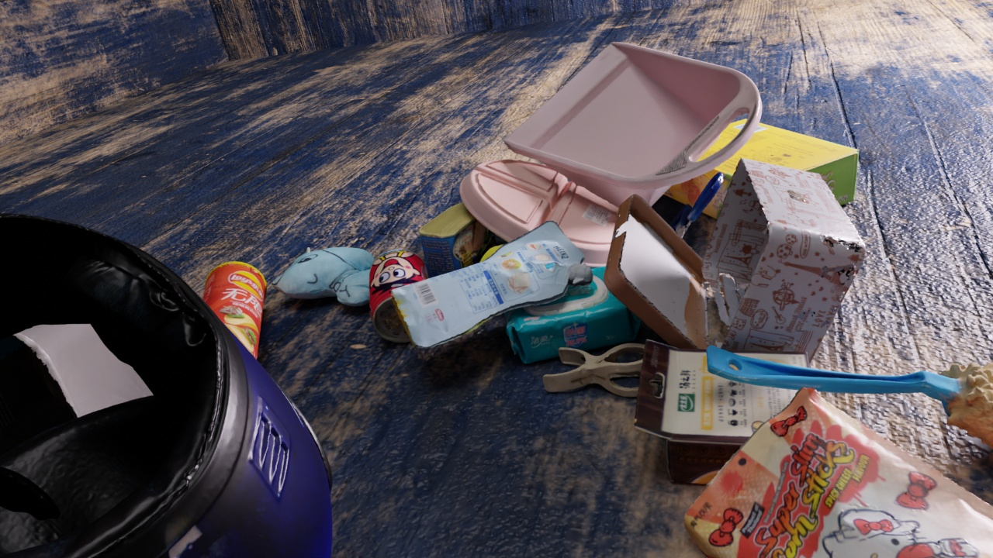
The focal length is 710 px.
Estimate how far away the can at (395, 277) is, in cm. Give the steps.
Edges: (406, 250), (382, 338)
Physical size ≈ 9.9 cm
Size in the image = √((406 − 382)² + (338 − 250)²) = 91 px
Depth = focal length × physical size ÷ size in the image = 710 × 9.9 ÷ 91 = 77.2 cm
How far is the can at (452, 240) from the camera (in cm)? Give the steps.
Edges: (428, 275), (490, 232)
Physical size ≈ 8.9 cm
Size in the image = √((490 − 428)² + (275 − 232)²) = 75 px
Depth = focal length × physical size ÷ size in the image = 710 × 8.9 ÷ 75 = 84.3 cm
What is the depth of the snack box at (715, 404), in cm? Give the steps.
Edges: (645, 343), (788, 404)
Physical size ≈ 11.8 cm
Size in the image = √((788 − 645)² + (404 − 343)²) = 155 px
Depth = focal length × physical size ÷ size in the image = 710 × 11.8 ÷ 155 = 54.1 cm
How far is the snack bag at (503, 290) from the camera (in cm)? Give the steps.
Edges: (405, 325), (578, 248)
Physical size ≈ 18.4 cm
Size in the image = √((578 − 405)² + (325 − 248)²) = 189 px
Depth = focal length × physical size ÷ size in the image = 710 × 18.4 ÷ 189 = 69.1 cm
